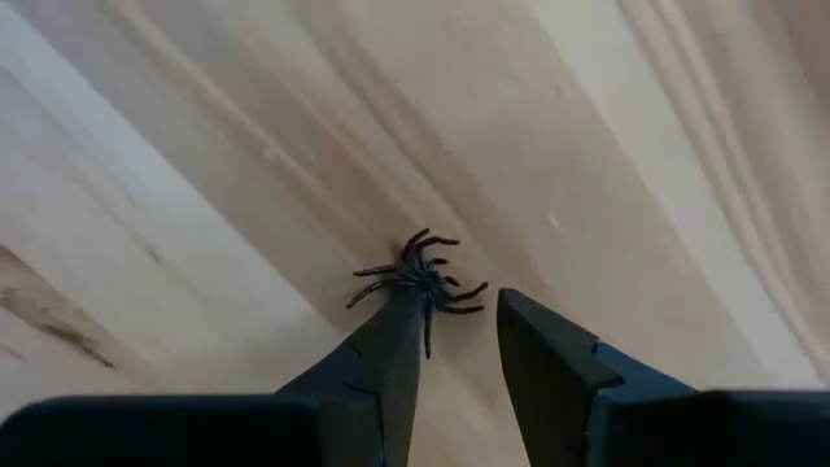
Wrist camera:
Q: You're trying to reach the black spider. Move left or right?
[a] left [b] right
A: a
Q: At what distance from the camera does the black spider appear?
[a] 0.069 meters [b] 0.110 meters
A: b
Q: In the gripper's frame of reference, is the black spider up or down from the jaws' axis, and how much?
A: 0.007 meters up.
